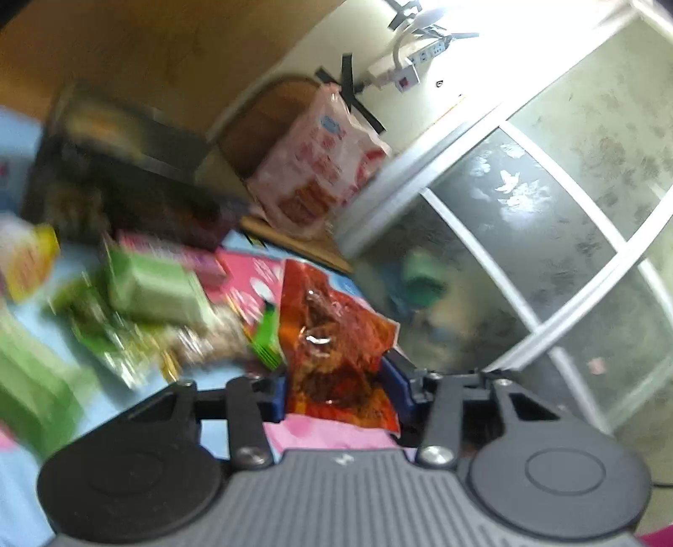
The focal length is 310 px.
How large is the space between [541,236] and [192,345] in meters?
0.661

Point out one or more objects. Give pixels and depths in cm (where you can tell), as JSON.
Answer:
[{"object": "red snack packet", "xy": [332, 349]}, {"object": "pink bag", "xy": [320, 164], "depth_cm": 43.8}]

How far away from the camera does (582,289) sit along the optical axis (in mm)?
500

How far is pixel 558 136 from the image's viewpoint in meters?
0.542

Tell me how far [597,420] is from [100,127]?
0.890 metres

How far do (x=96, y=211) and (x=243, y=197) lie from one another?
0.430ft

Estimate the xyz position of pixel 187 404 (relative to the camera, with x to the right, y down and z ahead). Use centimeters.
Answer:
(-4.4, 3.2, 7.6)

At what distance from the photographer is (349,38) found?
1.222 ft

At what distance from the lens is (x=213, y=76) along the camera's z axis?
317 millimetres

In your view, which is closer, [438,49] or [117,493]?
[117,493]

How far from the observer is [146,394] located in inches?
6.14

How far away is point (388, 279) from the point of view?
74.0cm

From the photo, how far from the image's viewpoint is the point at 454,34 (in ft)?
1.411

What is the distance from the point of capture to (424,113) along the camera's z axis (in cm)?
60.7

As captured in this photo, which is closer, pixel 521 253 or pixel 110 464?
pixel 110 464

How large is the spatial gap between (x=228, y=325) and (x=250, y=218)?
25.3 cm

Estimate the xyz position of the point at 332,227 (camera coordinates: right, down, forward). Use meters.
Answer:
(-0.028, -0.147, 0.732)

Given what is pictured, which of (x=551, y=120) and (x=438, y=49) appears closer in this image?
(x=438, y=49)
